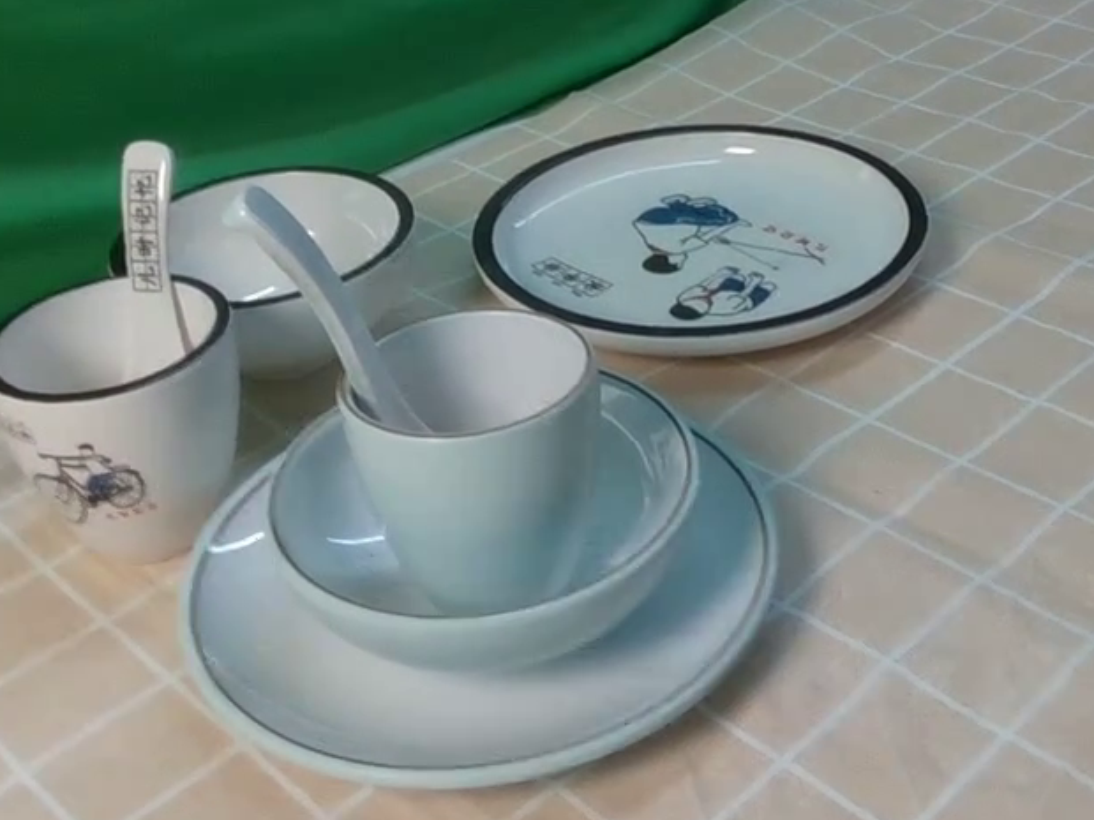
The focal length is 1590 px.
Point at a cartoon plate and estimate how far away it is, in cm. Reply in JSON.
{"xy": [703, 238], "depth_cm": 68.8}
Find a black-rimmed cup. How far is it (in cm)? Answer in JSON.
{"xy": [124, 427], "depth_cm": 47.9}
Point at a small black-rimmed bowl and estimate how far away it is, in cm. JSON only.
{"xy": [350, 207], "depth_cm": 63.7}
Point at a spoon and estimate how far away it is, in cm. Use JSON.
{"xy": [256, 216], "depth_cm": 42.9}
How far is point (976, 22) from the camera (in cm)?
91.8
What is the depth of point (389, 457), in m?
0.423
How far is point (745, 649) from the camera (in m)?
0.469
